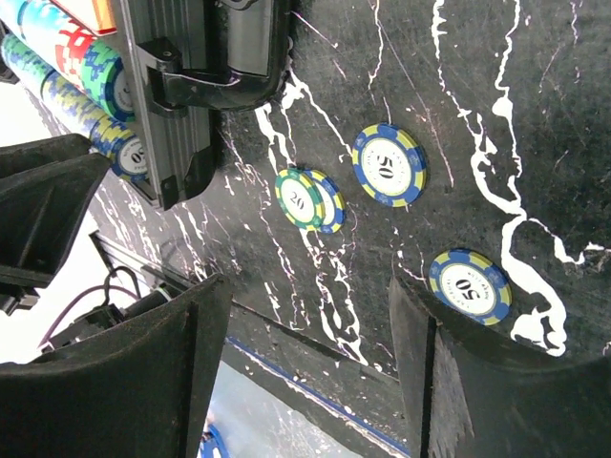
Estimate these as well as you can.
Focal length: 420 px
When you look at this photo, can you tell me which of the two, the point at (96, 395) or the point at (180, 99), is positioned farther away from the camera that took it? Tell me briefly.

The point at (180, 99), I'd say.

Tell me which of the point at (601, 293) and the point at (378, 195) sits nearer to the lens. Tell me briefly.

The point at (601, 293) sits closer.

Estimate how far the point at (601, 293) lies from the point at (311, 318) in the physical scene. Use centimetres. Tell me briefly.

21 cm or so.

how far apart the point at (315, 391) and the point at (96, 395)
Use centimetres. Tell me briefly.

approx 35 cm

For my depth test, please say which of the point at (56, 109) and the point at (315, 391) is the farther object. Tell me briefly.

The point at (315, 391), by depth.

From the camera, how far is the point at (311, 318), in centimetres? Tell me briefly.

The depth is 32 cm.

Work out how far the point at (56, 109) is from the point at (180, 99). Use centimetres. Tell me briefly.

It's about 14 cm.

